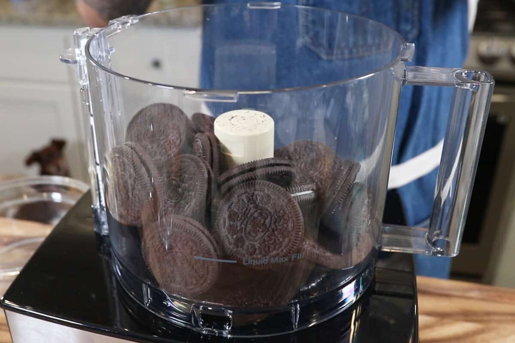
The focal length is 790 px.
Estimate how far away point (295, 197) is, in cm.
38.6
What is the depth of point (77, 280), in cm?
45.0
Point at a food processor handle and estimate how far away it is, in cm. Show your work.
Position in the image: (450, 163)
Edges: (428, 254), (468, 70)
Size in pixels = sqrt((468 - 428)^2 + (254 - 70)^2) = 188 px
Real size: about 10.3 cm
Distance from the camera = focal length * real size / size in pixels = 790 * 10.3 / 188 = 43.3 cm
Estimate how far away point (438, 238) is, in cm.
45.5
